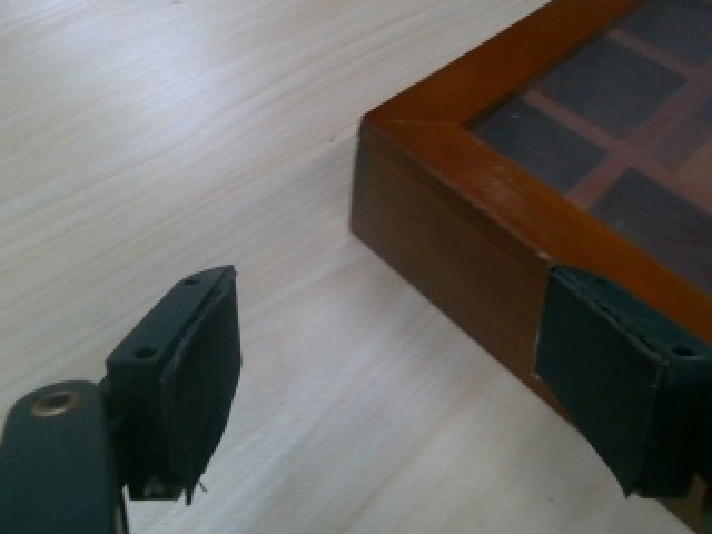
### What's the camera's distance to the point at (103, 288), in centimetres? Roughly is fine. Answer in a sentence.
That's 18 centimeters.

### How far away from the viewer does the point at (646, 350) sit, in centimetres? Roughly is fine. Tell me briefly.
Depth: 7 centimeters.

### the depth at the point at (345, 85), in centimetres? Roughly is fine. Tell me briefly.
Close to 26 centimeters.

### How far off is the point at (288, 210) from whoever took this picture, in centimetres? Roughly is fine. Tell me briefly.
Estimated at 21 centimeters.

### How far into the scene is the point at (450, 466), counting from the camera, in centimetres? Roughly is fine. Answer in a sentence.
Its depth is about 16 centimeters.

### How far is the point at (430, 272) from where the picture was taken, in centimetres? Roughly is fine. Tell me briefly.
Close to 18 centimeters.

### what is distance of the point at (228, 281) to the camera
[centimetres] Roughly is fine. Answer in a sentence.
That's 9 centimeters.

